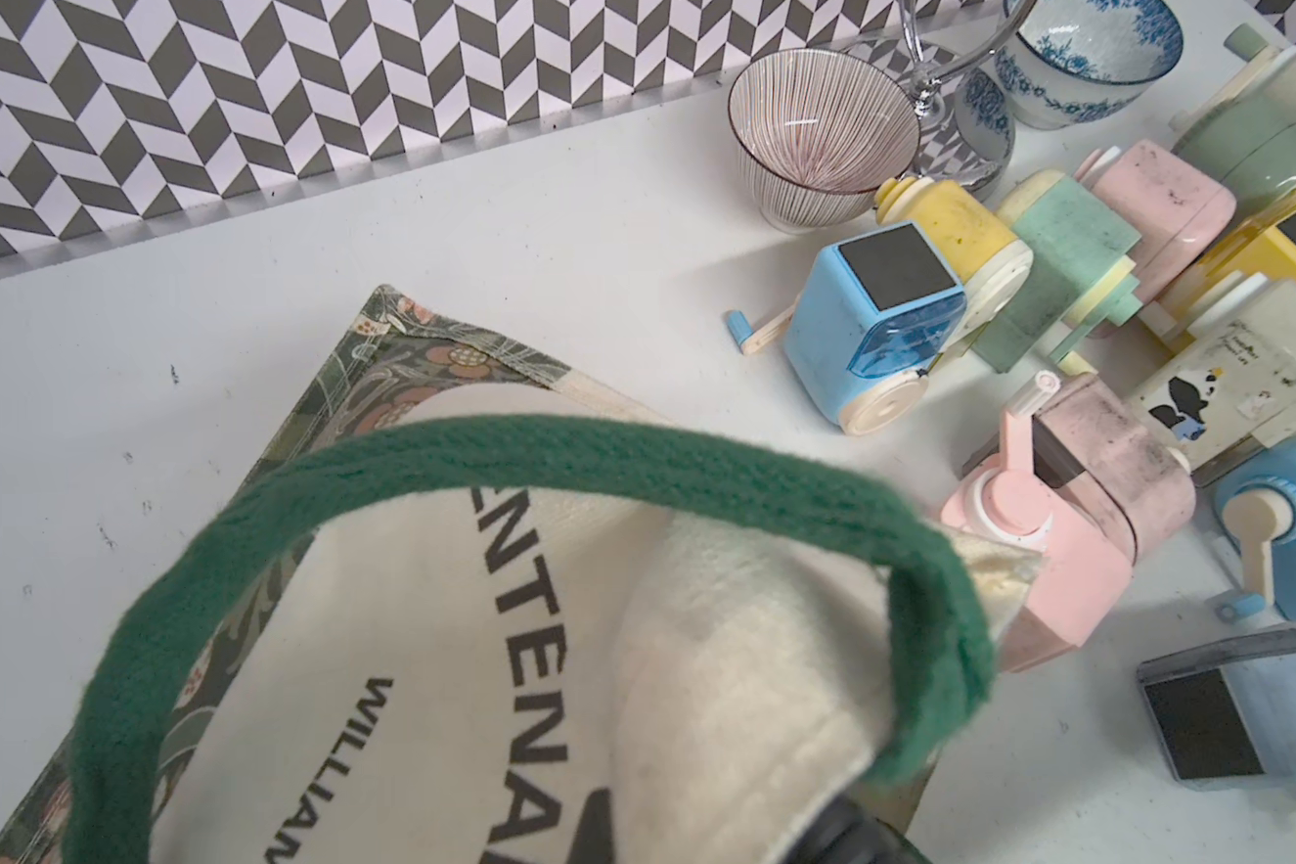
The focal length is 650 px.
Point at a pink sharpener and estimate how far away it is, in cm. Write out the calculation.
Pixel: (1143, 182)
Opposite edges: (1095, 152), (1196, 257)
Size in the image = √((1196 − 1095)² + (257 − 152)²) = 146 px
Actual size ≈ 7.9 cm
Depth = focal length × actual size / size in the image = 650 × 7.9 / 146 = 35.2 cm
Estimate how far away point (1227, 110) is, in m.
0.397
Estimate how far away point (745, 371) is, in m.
0.415
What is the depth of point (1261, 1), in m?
0.615
